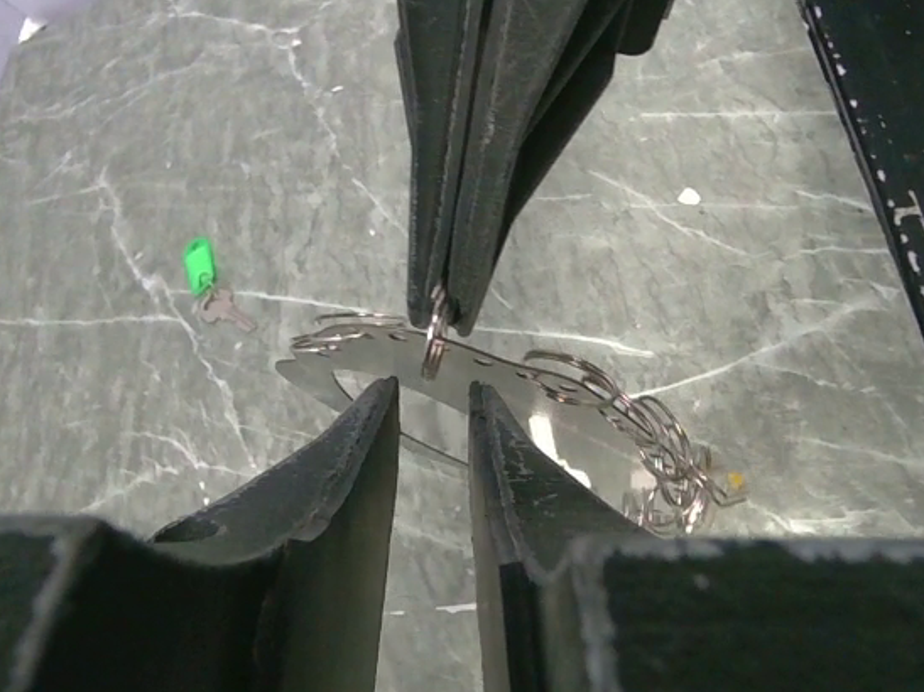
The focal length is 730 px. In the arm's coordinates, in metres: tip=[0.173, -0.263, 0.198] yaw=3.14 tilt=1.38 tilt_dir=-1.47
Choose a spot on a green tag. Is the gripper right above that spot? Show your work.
Green tag: at (198, 257)
Spot straight below the gripper: (653, 538)
Gap right in the image ~ -0.283 m
Gap up in the image ~ 0.200 m
Image right, in the arm's axes = (cos(yaw), sin(yaw)) = (cos(3.14), sin(3.14)) = (-1.000, 0.002)
Image up, in the arm's axes = (-sin(yaw), cos(yaw)) = (-0.002, -1.000)
Move = gap right * image right + gap up * image up = -0.283 * (-1.000, 0.002) + 0.200 * (-0.002, -1.000) = (0.283, -0.201) m
New position = tip + move = (0.173, -0.263) + (0.283, -0.201) = (0.456, -0.464) m
Length of the move = sqrt(0.283**2 + (-0.201)**2) = 0.347 m
Lined up (within 0.02 m)? 0.347 >= 0.02, so no
